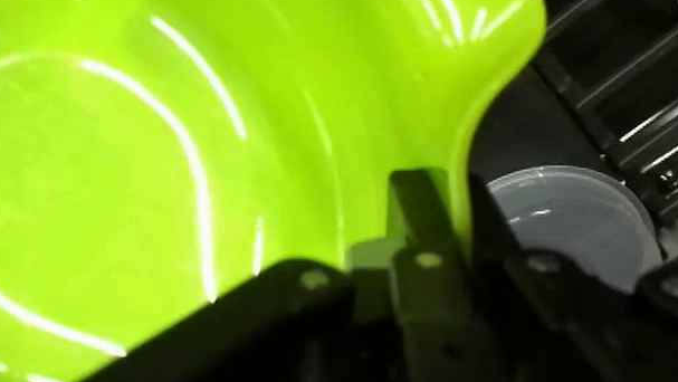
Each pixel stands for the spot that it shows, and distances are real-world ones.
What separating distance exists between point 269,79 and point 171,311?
2.72 inches

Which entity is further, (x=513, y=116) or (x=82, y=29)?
(x=513, y=116)

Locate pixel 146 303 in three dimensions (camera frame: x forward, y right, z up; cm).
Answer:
(22.3, -5.3, -3.1)

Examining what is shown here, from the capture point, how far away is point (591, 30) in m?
0.527

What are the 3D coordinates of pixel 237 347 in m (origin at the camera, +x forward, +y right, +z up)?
(0.104, -0.013, -0.020)

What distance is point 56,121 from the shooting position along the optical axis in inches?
8.48

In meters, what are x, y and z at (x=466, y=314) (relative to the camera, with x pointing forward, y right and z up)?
(0.108, 0.016, -0.016)

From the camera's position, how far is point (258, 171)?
0.221 meters

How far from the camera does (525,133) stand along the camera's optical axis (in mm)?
536

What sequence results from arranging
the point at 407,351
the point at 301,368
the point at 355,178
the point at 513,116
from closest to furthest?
the point at 407,351
the point at 301,368
the point at 355,178
the point at 513,116

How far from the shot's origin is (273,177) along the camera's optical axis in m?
0.220

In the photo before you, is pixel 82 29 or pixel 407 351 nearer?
pixel 407 351

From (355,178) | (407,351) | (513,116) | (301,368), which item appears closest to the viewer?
(407,351)

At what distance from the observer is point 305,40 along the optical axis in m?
0.200

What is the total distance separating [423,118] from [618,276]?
430mm

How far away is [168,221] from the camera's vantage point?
8.76 inches

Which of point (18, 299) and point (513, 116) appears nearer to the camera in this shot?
point (18, 299)

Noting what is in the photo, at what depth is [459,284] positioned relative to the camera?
0.124 metres

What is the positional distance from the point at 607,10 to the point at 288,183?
1.228 feet

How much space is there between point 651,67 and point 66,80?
1.408 ft

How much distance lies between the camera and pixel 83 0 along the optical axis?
0.206 meters

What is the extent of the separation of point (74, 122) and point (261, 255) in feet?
0.204

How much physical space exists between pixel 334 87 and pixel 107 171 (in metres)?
0.067
